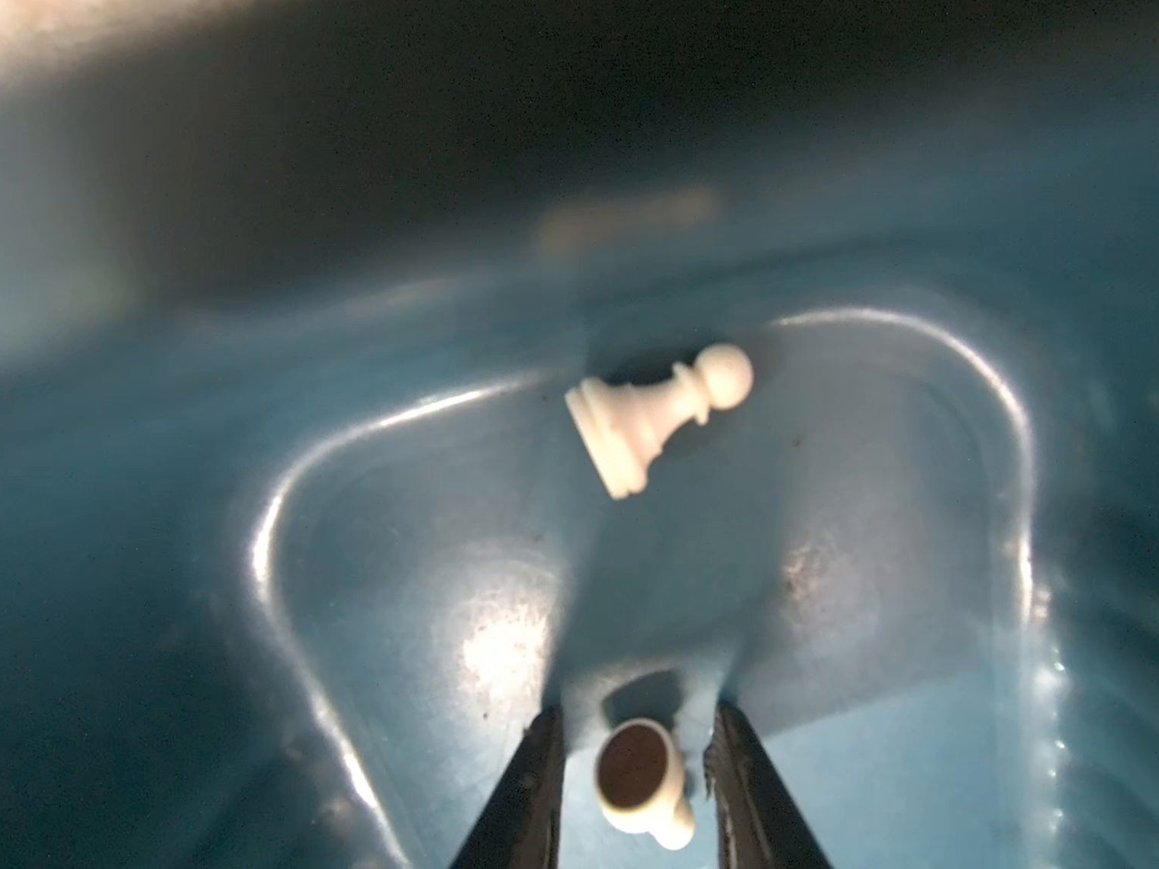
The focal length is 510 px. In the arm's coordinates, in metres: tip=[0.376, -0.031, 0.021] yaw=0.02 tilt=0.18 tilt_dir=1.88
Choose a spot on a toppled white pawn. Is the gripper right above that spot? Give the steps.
Toppled white pawn: at (642, 779)
Going straight down, the gripper lands at: (631, 728)
Gap right in the image ≈ 0.002 m
Gap up in the image ≈ -0.007 m
Image right, in the arm's axes = (cos(yaw), sin(yaw)) = (cos(0.02), sin(0.02)) = (1.000, 0.020)
Image up, in the arm's axes = (-sin(yaw), cos(yaw)) = (-0.020, 1.000)
Move = gap right × image right + gap up × image up = 0.002 × (1.000, 0.020) + (-0.007) × (-0.020, 1.000) = (0.002, -0.007) m
New position = tip + move = (0.376, -0.031) + (0.002, -0.007) = (0.378, -0.038) m
Distance to move = √(0.002² + (-0.007)²) = 0.007 m
Lined up (within 0.02 m)? 0.007 < 0.02, so yes
